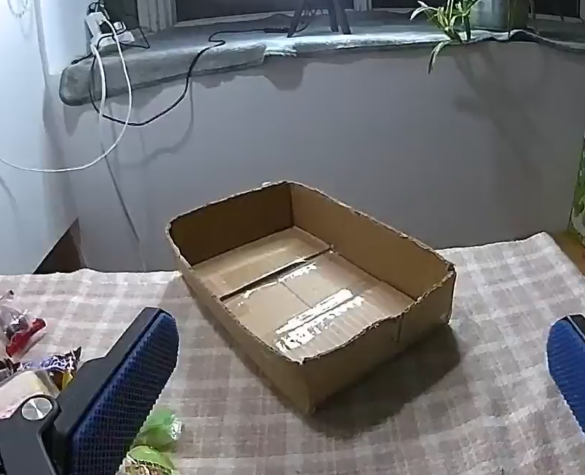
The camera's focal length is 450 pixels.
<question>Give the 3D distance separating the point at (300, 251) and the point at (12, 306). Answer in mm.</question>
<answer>~324 mm</answer>
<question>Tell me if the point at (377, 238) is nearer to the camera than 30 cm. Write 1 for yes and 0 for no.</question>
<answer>0</answer>
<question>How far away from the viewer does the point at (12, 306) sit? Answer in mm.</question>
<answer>Depth: 396 mm.</answer>
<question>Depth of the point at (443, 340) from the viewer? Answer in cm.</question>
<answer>Roughly 36.4 cm.</answer>
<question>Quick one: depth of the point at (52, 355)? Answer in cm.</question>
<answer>Depth: 38.2 cm.</answer>
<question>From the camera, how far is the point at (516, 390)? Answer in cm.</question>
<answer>Depth: 30.1 cm.</answer>
